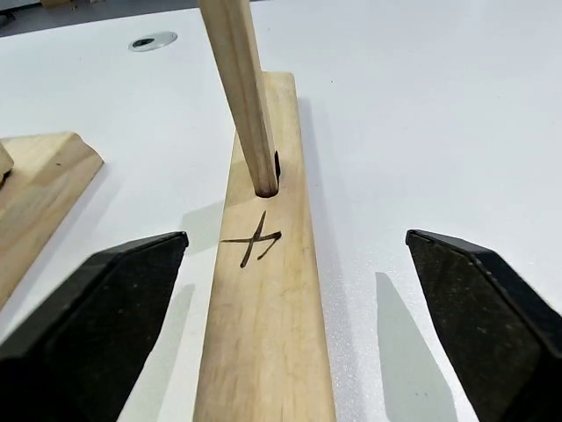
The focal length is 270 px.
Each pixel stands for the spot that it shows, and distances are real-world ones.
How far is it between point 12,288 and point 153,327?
10.8cm

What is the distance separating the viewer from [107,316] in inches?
2.38

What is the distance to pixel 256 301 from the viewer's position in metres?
0.09

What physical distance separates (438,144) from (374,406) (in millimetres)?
145

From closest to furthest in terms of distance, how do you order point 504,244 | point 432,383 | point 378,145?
1. point 432,383
2. point 504,244
3. point 378,145

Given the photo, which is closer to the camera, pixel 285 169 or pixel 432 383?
pixel 432 383

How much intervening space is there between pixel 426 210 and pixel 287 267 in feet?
0.28

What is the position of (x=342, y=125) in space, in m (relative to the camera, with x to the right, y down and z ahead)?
(0.036, -0.068, 0.184)

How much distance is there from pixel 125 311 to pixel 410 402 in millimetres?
92

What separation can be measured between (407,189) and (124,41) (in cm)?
40.9

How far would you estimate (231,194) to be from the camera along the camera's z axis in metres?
0.12

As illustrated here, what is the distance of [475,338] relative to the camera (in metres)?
0.06

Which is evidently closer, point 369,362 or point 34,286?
point 369,362

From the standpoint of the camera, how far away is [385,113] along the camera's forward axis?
0.19 metres

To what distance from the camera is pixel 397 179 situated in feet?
0.49

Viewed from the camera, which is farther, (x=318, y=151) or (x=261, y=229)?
(x=318, y=151)

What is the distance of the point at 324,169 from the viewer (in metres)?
0.16

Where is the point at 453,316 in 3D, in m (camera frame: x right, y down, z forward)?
(0.044, 0.025, 0.072)

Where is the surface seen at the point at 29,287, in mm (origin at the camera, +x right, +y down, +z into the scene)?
(-127, 31, 128)

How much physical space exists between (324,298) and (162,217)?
99mm

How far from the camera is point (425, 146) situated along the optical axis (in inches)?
6.41

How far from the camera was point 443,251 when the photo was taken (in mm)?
77

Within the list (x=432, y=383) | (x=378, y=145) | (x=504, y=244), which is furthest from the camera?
(x=378, y=145)
